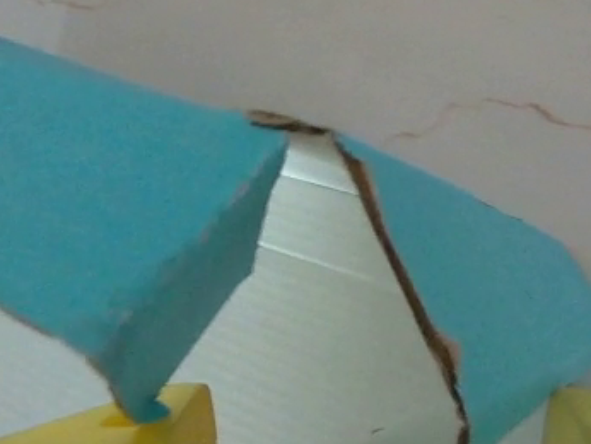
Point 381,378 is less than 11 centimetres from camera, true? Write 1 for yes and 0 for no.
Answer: 0
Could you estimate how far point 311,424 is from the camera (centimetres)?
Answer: 19.5 centimetres
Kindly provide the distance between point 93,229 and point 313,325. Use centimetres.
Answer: 14.4 centimetres
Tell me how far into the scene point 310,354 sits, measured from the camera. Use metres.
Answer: 0.200 metres
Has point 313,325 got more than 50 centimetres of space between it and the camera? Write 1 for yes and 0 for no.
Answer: 0
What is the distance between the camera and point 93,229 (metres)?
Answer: 0.063 metres
